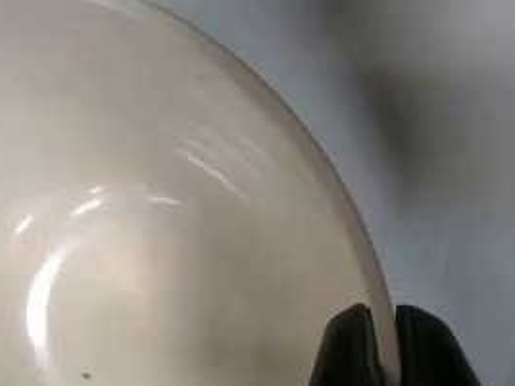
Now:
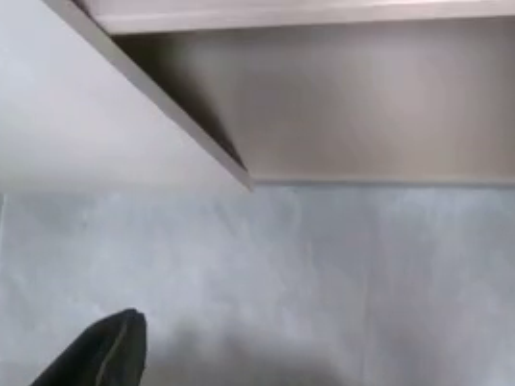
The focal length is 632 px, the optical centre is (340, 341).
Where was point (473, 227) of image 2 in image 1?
out of view
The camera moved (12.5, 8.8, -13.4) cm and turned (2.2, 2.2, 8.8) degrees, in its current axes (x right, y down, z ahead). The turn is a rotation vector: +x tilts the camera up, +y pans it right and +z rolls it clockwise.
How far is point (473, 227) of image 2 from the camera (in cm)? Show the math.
Match in image 1: out of view, so can't triangulate
Depth ≈ 75.0 cm
